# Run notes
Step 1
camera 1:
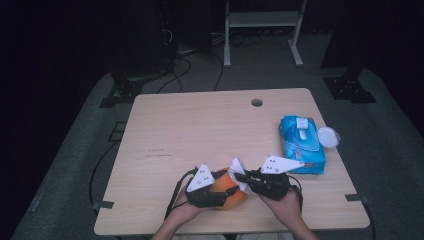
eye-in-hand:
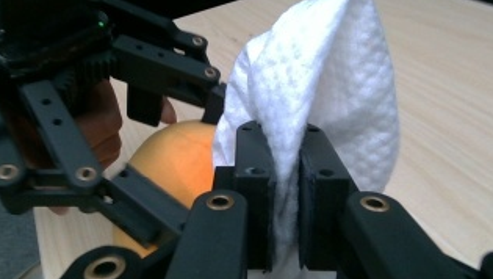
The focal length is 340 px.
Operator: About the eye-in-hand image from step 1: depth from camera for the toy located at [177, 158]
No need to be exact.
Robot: 12 cm.
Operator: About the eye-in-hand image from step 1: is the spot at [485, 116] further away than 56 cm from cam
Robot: No.
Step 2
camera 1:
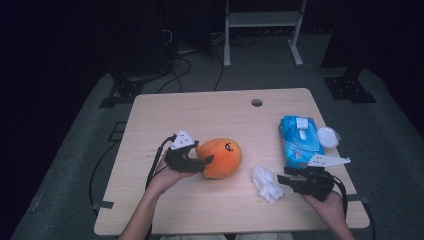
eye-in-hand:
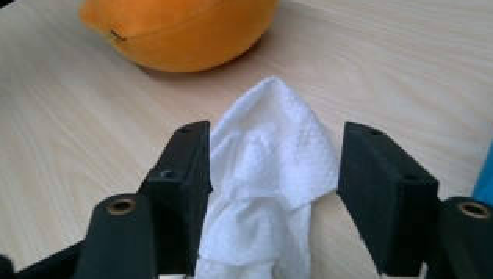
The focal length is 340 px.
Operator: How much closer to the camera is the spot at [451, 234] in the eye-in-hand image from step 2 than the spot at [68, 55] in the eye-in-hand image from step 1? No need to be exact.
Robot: 7 cm.
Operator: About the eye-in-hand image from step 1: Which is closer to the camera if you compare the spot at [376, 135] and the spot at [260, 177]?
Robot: The spot at [260, 177].
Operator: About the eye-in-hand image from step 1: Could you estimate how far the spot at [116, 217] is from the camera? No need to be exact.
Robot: 11 cm.
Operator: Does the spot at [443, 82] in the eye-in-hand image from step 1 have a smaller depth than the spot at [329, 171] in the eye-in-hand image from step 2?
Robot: No.
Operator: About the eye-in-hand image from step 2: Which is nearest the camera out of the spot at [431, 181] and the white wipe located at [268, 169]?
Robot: The spot at [431, 181].
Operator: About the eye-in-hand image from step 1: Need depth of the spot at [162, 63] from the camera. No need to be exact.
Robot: 15 cm.
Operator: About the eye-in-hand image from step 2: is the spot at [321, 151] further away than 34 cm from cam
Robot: No.
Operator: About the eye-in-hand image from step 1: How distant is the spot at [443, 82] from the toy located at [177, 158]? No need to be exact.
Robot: 32 cm.
